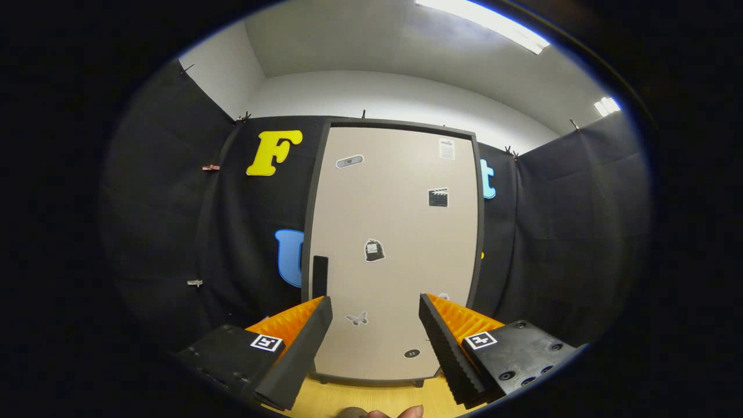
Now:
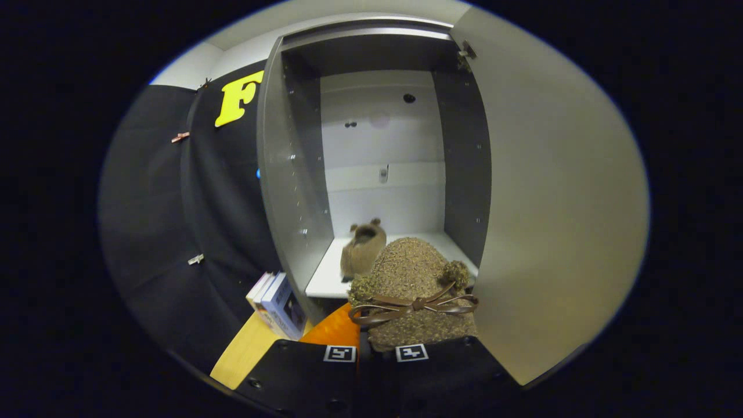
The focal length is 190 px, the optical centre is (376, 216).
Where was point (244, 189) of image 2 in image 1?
[259, 242]
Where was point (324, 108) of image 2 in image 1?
hidden
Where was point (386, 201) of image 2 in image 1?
hidden
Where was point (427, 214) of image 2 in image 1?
hidden
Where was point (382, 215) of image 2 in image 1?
hidden
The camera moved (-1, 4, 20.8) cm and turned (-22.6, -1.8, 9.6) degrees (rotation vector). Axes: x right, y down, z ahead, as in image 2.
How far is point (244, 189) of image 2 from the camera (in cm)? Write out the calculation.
In image 1: (259, 242)
Lens distortion: too large to triangulate
Estimated depth ≈ 63.2 cm
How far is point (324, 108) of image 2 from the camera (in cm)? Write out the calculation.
In image 1: hidden, so can't triangulate
Estimated depth ≈ 48.3 cm
